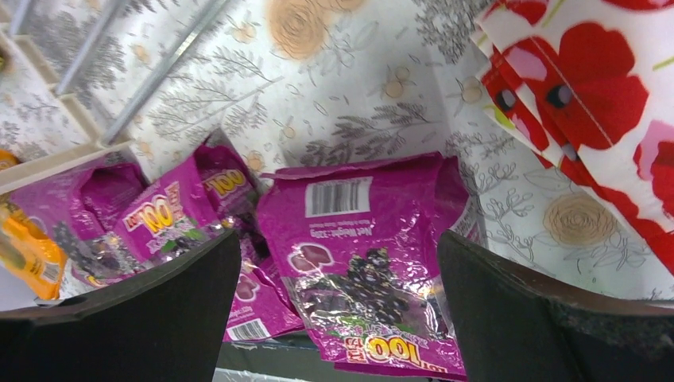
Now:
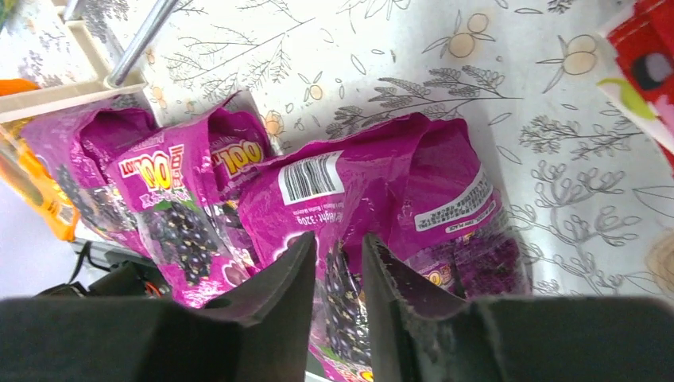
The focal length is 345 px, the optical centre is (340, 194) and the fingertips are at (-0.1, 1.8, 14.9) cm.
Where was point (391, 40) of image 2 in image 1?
[343, 89]
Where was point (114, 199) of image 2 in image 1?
[113, 246]
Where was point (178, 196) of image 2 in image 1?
[181, 229]
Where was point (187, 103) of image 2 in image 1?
[174, 152]
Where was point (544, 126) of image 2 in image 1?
[459, 138]
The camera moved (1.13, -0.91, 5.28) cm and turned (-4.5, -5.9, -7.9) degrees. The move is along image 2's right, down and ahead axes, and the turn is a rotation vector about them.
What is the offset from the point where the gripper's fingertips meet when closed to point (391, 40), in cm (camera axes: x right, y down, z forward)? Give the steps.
Match in image 1: (343, 89)
Lens distortion: small
With the camera's turn undone = (343, 89) rotated by (4.5, 5.9, 7.9) degrees = (396, 62)
Parallax in y = 62 − 40 = 22 px
Pixels from centre = 62 − 194 = -132 px
Depth = (focal length × move down − pixels from centre × move ahead) / parallax = (345 × (-0.91) − (-132) × 5.28) / 22 = (-313.95 − (-696.96)) / 22 = 383.01 / 22 = 17.4 cm
Right of the camera = (x − centre x) × depth / focal length = (391 − 340) × 17.4 / 345 = 2.6 cm
Down from the camera = (y − centre y) × depth / focal length = (40 − 194) × 17.4 / 345 = -7.8 cm
From the fingertips = (right, down, depth) − fingertips = (2.6, -7.8, 17.4) − (-0.1, 1.8, 14.9) = (2.7, -9.6, 2.5) cm
If I closed now, would that point be between the fingertips? no
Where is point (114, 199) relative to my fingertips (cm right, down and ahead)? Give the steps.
Match in image 1: (113, 246)
Lens distortion: small
With the camera's turn undone = (113, 246) rotated by (4.5, 5.9, 7.9) degrees = (159, 189)
Parallax in x = 159 − 114 = 45 px
Pixels from centre = 159 − 340 = -181 px
Depth = (focal length × move right − pixels from centre × move ahead) / parallax = (345 × 1.13 − (-181) × 5.28) / 45 = (389.85 − (-955.68)) / 45 = 1345.53 / 45 = 29.9 cm
Right of the camera ≈ -19.8 cm
Down from the camera ≈ 0.4 cm
From the fingertips = (right, down, depth) − fingertips = (-19.8, 0.4, 29.9) − (-0.1, 1.8, 14.9) = (-19.7, -1.4, 15.0) cm
If I closed now, would that point be between the fingertips? no
